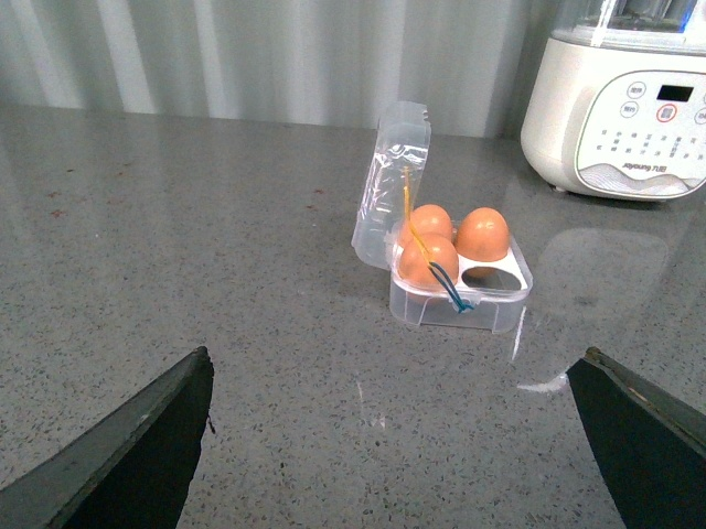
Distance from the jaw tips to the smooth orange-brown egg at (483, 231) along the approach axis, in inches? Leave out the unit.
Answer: 8.8
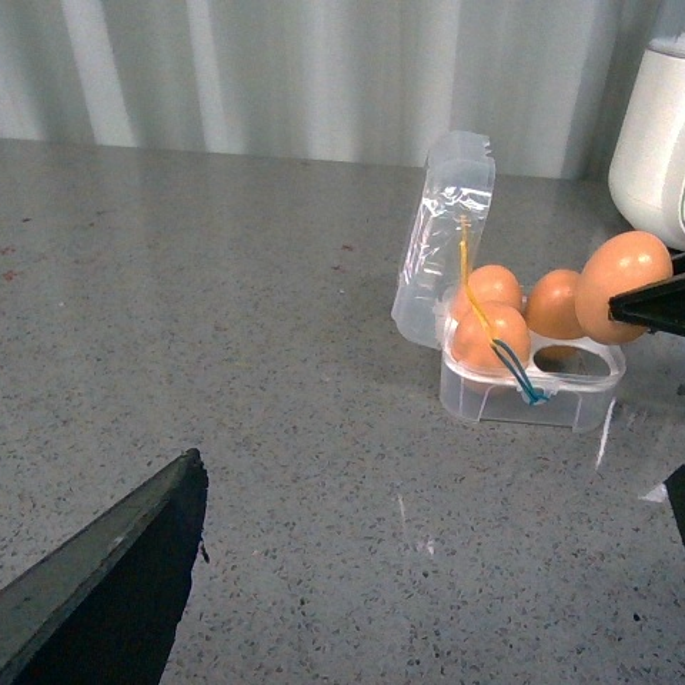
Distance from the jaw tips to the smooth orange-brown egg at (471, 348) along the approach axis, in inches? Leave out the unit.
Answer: 7.2
